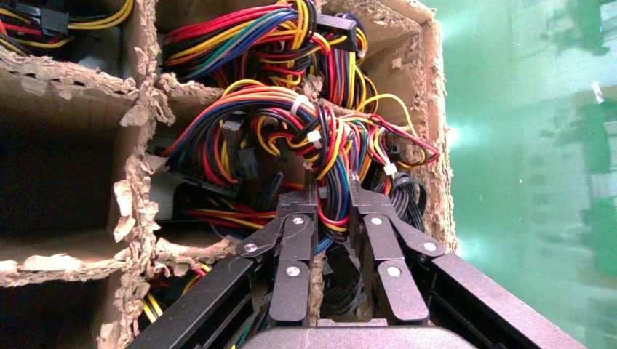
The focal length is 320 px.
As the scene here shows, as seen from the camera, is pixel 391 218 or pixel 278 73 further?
pixel 278 73

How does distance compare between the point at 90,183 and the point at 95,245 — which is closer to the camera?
the point at 95,245

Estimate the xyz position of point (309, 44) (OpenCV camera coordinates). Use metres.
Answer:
(0.000, -0.070, 0.165)

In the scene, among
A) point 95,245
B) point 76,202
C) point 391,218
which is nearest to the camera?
point 391,218

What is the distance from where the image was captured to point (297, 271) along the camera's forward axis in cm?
8.8

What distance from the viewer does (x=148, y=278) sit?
13.7 cm

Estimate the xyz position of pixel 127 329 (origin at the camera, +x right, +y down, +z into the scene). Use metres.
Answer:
(-0.074, 0.062, 0.128)

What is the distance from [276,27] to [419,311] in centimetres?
14.3

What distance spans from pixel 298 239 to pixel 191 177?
0.089 metres

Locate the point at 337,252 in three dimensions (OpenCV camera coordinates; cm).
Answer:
(1.6, 4.3, 18.1)

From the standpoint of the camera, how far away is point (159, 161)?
0.155m

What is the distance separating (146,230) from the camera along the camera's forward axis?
0.137 m

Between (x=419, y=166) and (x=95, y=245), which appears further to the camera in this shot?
(x=419, y=166)

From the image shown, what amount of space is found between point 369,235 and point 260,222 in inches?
3.00

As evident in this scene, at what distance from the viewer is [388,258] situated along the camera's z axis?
0.300ft

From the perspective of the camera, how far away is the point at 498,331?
7.5 centimetres

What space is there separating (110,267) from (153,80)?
0.266 ft

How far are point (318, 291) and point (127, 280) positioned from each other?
0.099 m

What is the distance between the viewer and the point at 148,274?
0.136 metres

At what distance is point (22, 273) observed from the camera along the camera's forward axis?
0.112 metres

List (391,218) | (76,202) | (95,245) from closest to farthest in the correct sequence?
(391,218)
(95,245)
(76,202)

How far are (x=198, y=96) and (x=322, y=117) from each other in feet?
0.212

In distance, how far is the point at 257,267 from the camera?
9.5 centimetres
